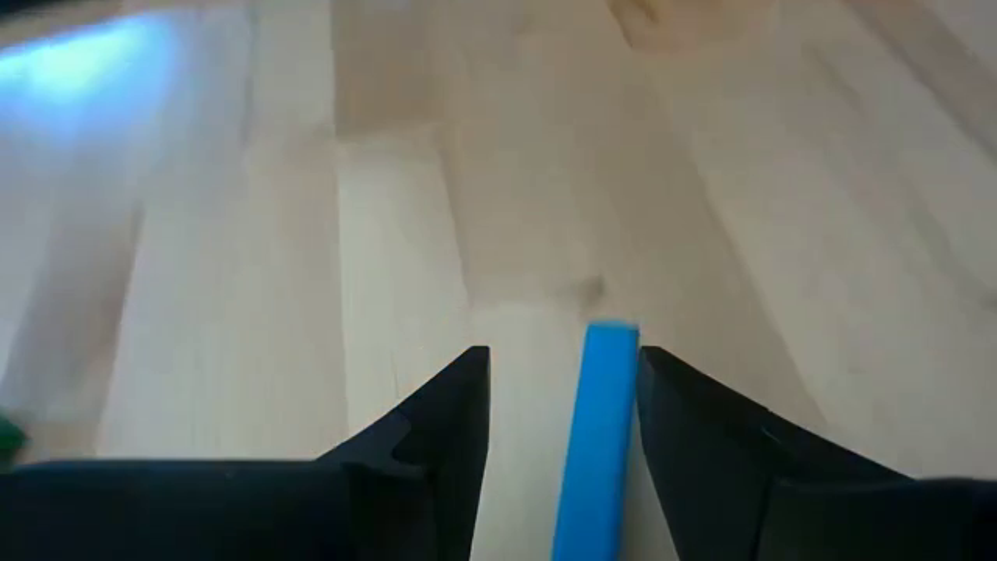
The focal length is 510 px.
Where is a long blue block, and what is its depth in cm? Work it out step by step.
Location: (589, 508)
Opposite edges: (571, 439), (628, 446)
Apparent span = sqrt((628 - 571)**2 + (446 - 439)**2) = 57 px
Physical span ~ 1.4 cm
Distance from the camera = focal length * physical span / apparent span = 510 * 1.4 / 57 = 12.5 cm
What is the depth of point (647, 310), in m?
0.17
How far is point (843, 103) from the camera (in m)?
0.20
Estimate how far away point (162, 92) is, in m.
0.27
